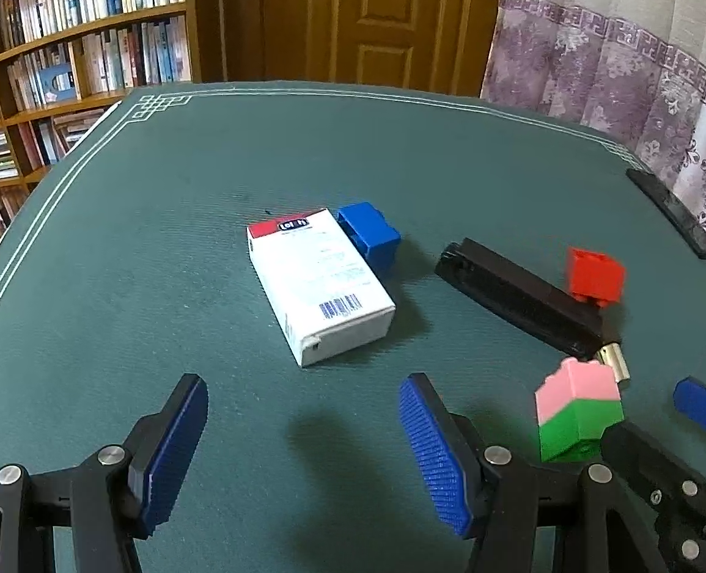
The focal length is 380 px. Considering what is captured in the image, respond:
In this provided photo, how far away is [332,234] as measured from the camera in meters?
0.19

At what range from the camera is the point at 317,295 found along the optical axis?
0.17 metres

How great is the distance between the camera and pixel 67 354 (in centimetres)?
15.3

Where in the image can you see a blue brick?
(368, 234)

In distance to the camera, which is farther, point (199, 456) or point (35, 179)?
point (35, 179)

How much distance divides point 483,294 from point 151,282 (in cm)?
18.9

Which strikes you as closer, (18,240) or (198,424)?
(198,424)

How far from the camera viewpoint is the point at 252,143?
0.31 metres

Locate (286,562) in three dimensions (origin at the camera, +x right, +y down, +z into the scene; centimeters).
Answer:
(-2.1, 10.4, 11.2)

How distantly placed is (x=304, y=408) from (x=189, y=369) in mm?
58

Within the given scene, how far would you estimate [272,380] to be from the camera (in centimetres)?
16.4

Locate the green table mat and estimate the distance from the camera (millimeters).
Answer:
(124, 304), 180 millimeters

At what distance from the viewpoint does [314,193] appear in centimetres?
26.4

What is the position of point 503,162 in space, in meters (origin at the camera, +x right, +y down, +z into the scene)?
(0.154, -0.121, 0.340)

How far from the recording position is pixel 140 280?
0.633 feet

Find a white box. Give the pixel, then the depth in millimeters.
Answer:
[319, 286], 169 millimeters

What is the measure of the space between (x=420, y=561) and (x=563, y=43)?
848 millimetres

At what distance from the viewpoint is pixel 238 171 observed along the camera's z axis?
0.907ft

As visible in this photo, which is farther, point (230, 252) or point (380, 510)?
point (230, 252)

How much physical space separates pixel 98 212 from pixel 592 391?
32.8cm
